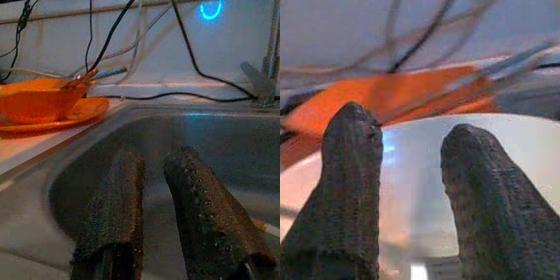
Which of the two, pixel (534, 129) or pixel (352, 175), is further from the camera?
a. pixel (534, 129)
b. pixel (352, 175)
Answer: a.
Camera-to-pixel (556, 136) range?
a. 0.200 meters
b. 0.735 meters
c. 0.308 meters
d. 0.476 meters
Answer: a.
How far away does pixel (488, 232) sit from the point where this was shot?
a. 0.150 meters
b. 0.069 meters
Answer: b.
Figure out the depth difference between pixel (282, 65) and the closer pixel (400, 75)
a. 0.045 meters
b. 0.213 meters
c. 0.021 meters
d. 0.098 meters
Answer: d.
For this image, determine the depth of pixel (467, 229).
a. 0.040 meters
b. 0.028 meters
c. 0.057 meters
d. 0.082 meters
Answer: d.
